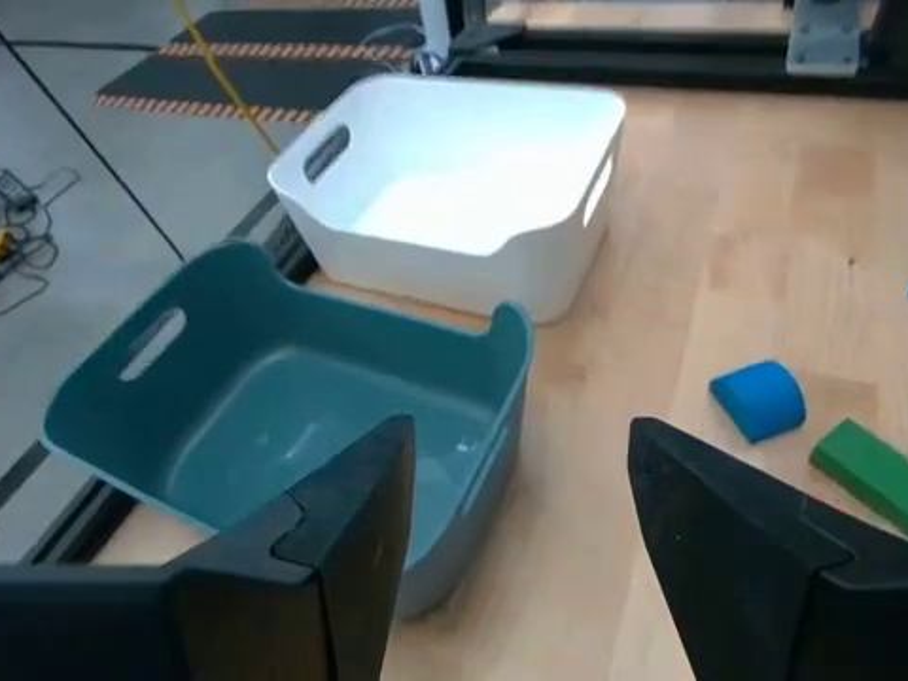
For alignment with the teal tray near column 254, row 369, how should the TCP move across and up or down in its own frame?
13.9 cm left; 8.4 cm down.
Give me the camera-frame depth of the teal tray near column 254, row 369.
37.0 cm.
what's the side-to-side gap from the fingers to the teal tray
13.9 cm left.
